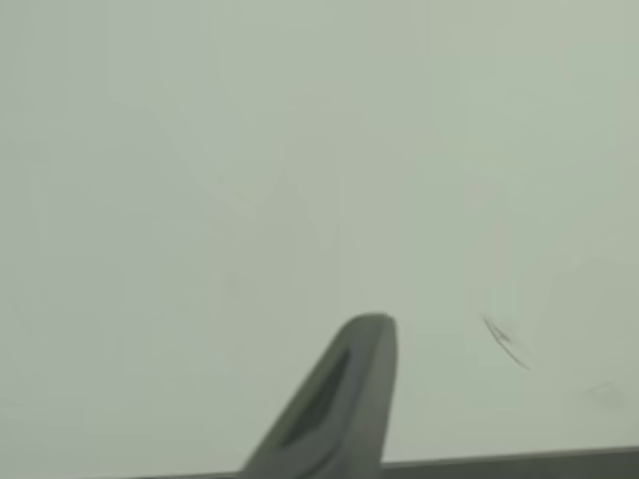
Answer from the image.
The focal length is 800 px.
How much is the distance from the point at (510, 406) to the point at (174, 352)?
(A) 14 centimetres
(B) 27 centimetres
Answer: B
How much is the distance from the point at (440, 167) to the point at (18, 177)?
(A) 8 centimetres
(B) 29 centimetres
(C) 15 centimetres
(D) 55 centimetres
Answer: B
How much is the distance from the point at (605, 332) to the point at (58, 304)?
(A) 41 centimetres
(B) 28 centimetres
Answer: A
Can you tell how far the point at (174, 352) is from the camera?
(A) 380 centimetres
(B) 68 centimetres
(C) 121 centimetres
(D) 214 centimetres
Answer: B
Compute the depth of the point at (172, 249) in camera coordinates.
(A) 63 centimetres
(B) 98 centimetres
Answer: A
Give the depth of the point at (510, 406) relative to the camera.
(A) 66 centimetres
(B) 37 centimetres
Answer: A
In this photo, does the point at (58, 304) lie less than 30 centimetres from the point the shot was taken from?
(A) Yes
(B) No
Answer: B
